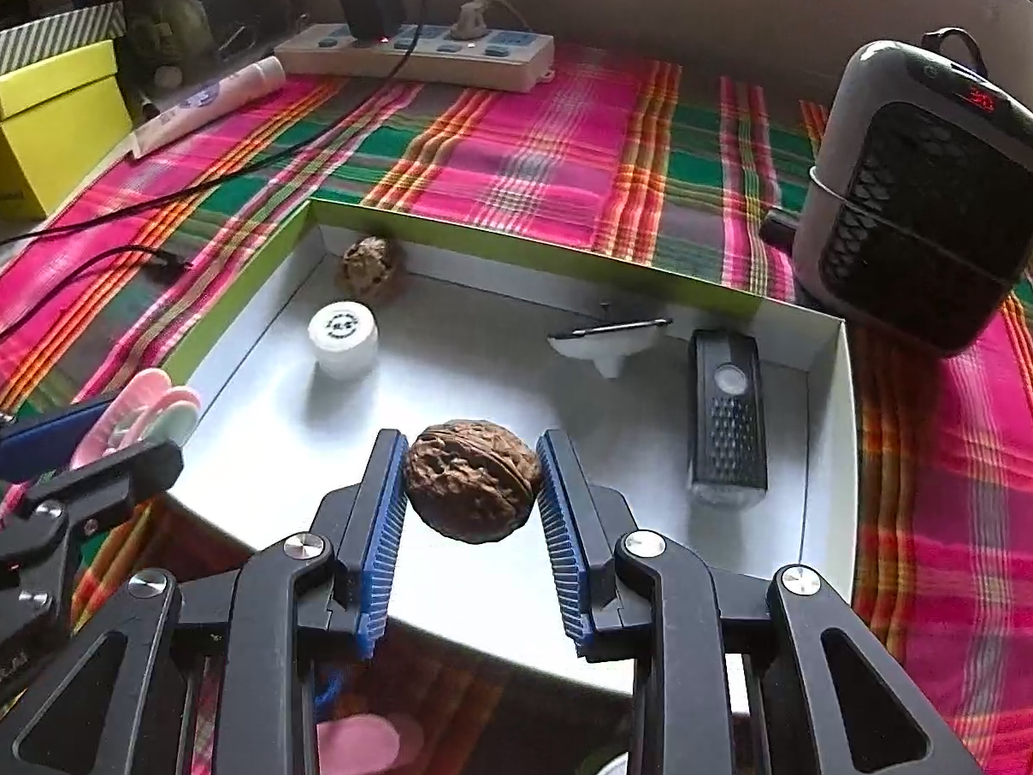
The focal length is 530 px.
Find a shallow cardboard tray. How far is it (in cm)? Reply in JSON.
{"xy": [835, 424], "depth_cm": 15.1}
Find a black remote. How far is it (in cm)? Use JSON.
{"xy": [727, 418], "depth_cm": 16.0}
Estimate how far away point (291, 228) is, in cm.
22.7
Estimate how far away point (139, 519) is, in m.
0.168
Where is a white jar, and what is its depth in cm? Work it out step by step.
Pixel: (345, 339)
Edges: (334, 303), (355, 379)
Apparent span = √((355 - 334)² + (379 - 303)²) = 79 px
Real span ≈ 3.1 cm
Depth = focal length × real span / apparent span = 530 × 3.1 / 79 = 20.8 cm
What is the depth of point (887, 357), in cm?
19.3
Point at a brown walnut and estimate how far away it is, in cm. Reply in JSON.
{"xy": [470, 481], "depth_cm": 10.2}
